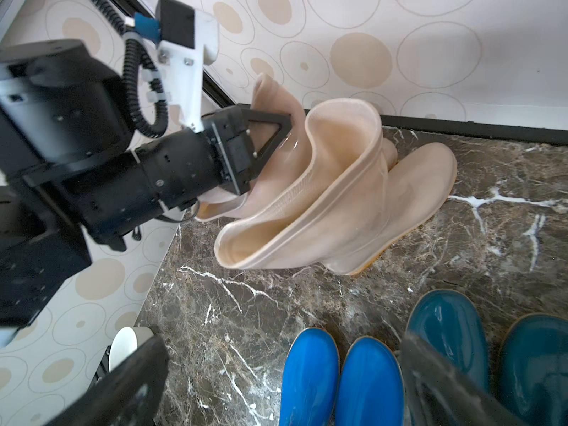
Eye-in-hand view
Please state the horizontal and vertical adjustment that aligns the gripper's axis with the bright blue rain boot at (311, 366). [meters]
right by 0.039 m / down by 0.254 m

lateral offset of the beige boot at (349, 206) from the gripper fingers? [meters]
right by 0.049 m

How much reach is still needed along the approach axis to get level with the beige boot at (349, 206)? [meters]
0.103 m

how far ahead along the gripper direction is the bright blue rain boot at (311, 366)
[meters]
0.154 m

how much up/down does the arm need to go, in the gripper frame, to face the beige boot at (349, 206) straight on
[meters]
up by 0.009 m

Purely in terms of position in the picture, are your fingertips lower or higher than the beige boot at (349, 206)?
lower

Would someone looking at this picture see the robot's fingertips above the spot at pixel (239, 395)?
yes

